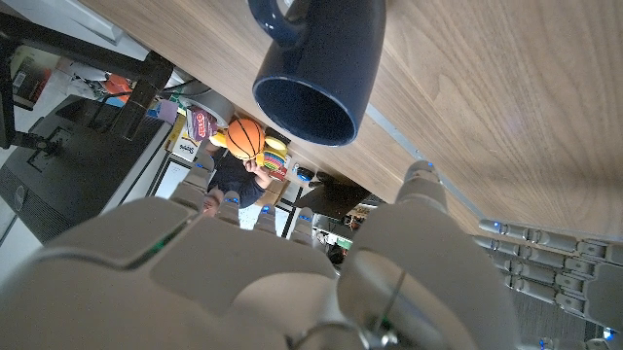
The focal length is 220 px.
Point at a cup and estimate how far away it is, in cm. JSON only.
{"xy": [314, 81], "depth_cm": 12.3}
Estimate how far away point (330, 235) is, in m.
2.230
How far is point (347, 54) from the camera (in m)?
0.133
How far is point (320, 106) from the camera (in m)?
0.210
